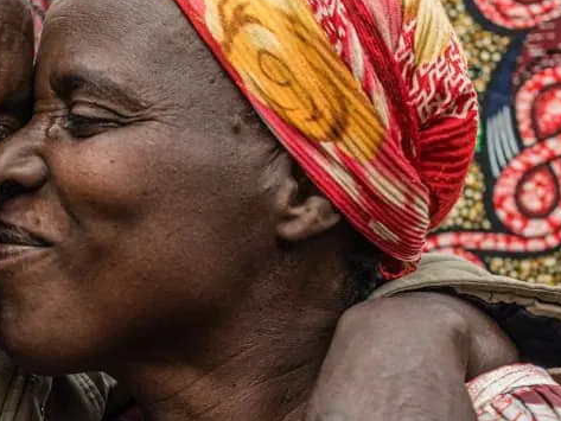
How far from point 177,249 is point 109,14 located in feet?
1.35

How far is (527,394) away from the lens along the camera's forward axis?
249 centimetres

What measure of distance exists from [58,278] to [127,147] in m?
0.25

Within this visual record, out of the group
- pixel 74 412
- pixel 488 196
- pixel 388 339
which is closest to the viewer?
pixel 388 339

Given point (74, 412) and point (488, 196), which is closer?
point (74, 412)

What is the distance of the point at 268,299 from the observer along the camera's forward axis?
8.93ft

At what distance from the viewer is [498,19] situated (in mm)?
3950

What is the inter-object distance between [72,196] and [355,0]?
0.57m

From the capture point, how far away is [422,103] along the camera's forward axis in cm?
275

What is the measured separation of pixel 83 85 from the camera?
2.64 m

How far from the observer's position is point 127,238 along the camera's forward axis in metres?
2.61

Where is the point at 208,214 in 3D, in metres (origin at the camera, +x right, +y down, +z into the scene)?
(-0.12, 0.01, 2.64)

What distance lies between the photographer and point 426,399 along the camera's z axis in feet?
7.44

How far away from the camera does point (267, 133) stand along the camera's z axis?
2665 mm

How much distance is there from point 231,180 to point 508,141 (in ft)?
4.79

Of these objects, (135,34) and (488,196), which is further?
(488,196)

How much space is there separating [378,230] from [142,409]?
526 millimetres

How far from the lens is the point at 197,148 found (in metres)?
2.62

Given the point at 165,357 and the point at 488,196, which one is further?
the point at 488,196

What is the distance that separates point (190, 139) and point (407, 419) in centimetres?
65

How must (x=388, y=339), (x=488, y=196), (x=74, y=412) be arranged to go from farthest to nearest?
1. (x=488, y=196)
2. (x=74, y=412)
3. (x=388, y=339)

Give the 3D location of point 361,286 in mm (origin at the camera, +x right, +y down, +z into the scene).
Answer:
(140, 133, 2841)

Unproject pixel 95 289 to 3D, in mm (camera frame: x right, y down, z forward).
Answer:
(-305, 131, 2629)
